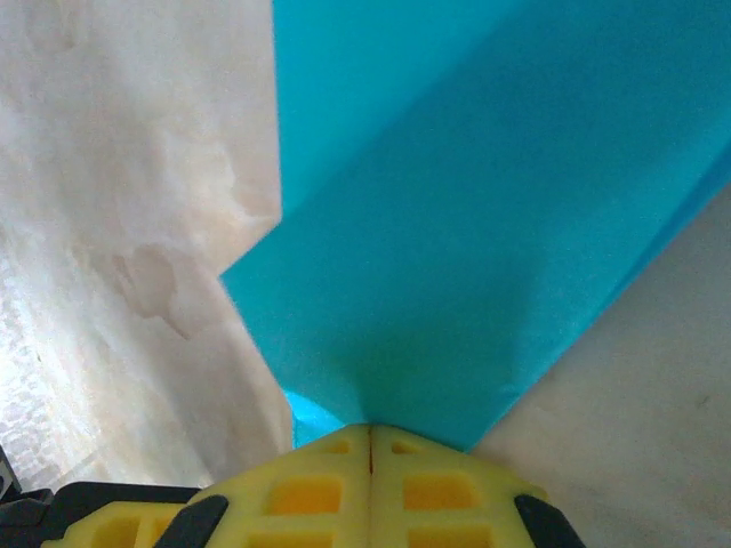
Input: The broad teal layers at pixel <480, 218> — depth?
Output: The broad teal layers at pixel <480, 218> sits about 67 mm away.
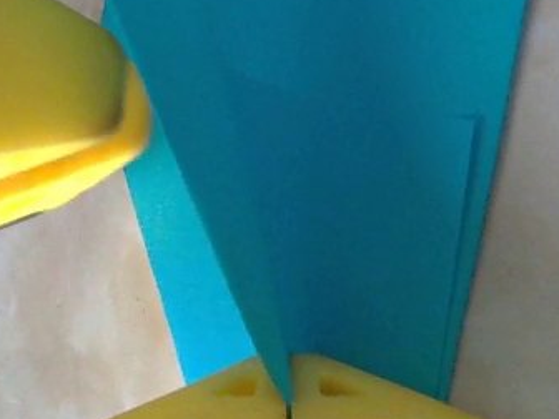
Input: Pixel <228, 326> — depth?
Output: Pixel <228, 326> sits about 119 mm away.
